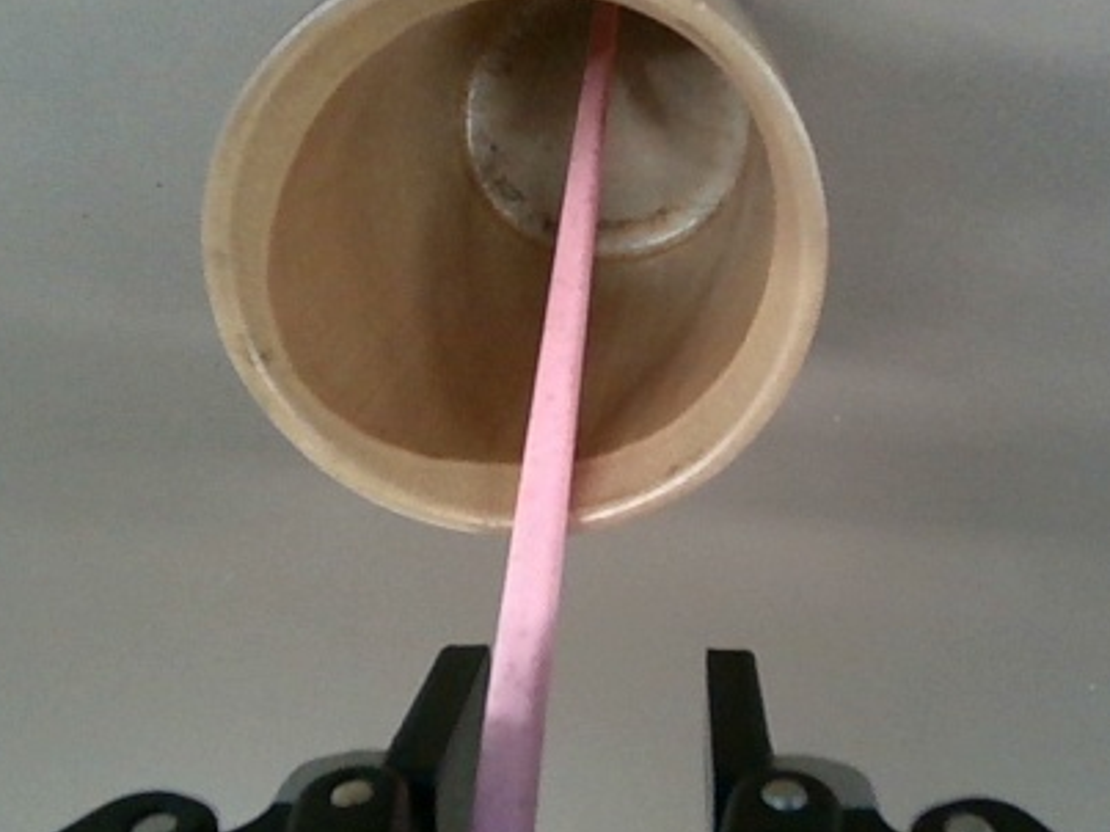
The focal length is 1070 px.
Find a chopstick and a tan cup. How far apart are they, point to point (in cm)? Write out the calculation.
Chopstick: pixel (552, 458), depth: about 15.1 cm
Tan cup: pixel (337, 265), depth: about 16.9 cm
Difference in the image plane: about 4.6 cm
Depth difference = 16.9 - 15.1 = 1.8 cm
Distance = sqrt(difference in the image plane^2 + depth difference^2) = sqrt(4.6^2 + 1.8^2) = 4.9 cm
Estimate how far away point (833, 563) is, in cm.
30.0
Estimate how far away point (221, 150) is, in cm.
13.5
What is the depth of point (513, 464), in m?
0.16
